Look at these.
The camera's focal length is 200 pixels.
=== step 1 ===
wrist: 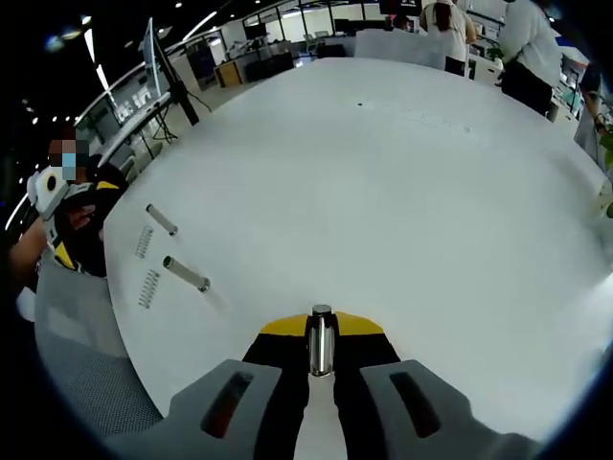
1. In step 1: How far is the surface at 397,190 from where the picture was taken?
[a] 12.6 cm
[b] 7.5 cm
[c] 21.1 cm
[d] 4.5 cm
[c]
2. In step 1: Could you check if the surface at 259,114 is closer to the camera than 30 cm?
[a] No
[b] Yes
[a]
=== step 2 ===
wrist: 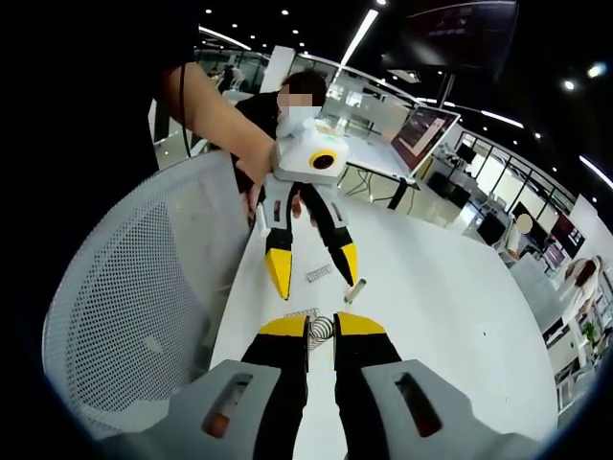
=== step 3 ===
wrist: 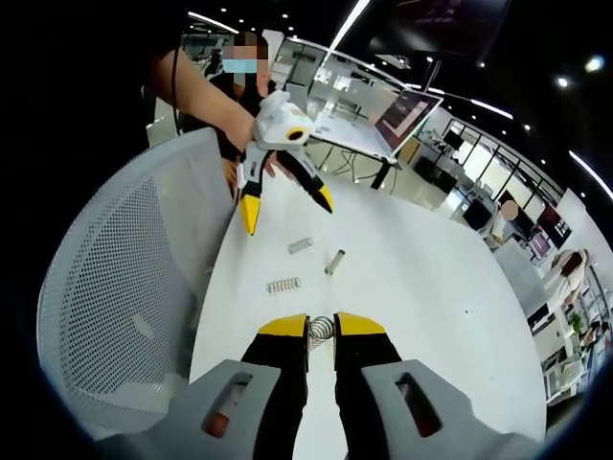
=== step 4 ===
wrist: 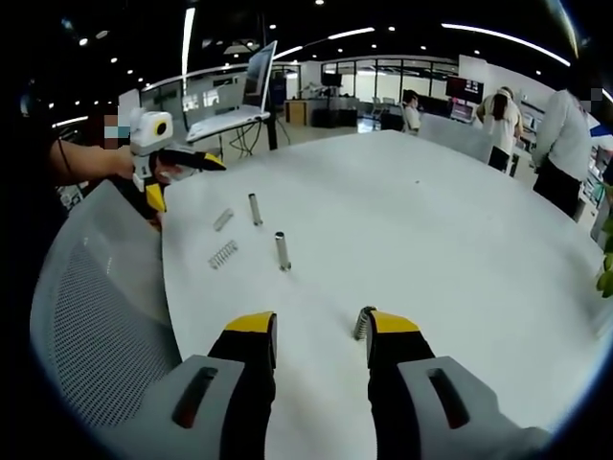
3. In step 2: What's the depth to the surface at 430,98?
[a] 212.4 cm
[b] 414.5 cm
[b]
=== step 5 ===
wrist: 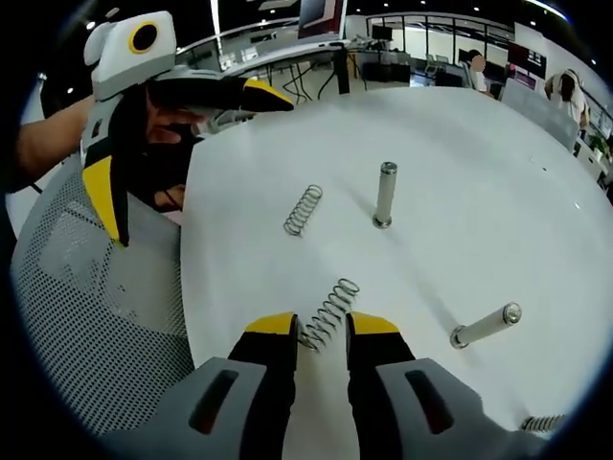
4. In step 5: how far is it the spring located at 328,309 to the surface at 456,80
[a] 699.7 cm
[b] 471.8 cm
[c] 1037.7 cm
[b]
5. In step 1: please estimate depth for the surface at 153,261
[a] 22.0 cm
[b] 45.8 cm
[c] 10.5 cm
[a]
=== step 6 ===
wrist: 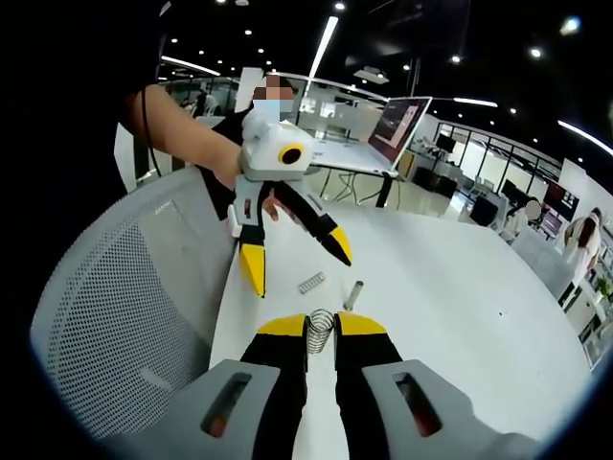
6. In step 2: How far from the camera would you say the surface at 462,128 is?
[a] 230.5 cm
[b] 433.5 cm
[b]
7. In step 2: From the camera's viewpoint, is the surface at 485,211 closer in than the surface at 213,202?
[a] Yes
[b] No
[b]
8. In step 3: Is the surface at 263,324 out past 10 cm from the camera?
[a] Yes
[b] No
[a]
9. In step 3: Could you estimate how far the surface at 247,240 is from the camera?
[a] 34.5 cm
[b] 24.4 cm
[a]
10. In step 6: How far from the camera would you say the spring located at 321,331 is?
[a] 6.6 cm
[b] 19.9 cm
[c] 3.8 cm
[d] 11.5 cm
[d]
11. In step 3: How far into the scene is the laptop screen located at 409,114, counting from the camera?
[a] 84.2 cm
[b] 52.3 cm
[b]
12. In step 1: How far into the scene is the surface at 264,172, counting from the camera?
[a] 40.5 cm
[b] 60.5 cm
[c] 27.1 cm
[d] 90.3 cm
[c]
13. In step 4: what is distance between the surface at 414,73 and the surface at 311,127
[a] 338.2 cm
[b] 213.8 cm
[a]
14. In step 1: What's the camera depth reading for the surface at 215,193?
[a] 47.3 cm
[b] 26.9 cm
[b]
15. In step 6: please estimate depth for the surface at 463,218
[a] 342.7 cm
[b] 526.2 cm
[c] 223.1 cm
[a]
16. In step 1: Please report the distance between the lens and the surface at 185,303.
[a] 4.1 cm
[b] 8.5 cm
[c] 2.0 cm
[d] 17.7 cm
[d]
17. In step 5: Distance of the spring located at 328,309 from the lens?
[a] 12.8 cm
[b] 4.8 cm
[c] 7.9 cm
[a]
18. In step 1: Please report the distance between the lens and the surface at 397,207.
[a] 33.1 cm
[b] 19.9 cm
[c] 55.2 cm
[b]
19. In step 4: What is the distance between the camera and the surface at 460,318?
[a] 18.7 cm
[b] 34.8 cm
[a]
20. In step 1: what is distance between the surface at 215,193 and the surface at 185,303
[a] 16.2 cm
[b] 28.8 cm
[a]
